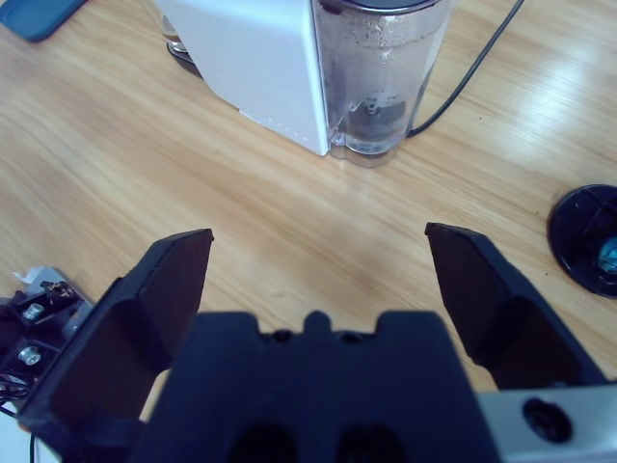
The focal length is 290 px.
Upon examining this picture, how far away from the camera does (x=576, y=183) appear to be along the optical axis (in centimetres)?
28.4

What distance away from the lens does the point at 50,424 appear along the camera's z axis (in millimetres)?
49

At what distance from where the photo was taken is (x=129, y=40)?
0.407 meters

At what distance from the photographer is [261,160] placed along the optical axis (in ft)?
1.079

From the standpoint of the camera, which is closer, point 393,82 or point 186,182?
point 393,82

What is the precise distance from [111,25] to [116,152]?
9.33 inches

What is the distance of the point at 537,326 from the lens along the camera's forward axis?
0.069m

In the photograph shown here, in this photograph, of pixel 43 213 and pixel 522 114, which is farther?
pixel 43 213

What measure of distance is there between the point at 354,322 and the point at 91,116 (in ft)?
1.403

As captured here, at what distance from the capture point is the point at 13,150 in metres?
0.375

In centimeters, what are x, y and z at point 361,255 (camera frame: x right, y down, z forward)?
(4.5, 1.0, 28.8)

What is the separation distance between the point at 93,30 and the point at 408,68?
1.670 feet

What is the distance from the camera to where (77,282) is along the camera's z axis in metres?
0.311

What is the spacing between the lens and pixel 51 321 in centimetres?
27.3

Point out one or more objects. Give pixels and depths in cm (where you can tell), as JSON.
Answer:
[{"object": "black capsule holder", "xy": [587, 236], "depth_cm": 25.8}, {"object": "black cable", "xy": [472, 68]}]

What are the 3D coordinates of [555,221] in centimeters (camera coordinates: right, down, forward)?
(22.8, -2.3, 27.1)

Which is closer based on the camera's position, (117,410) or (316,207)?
(117,410)

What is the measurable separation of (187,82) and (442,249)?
0.401 meters
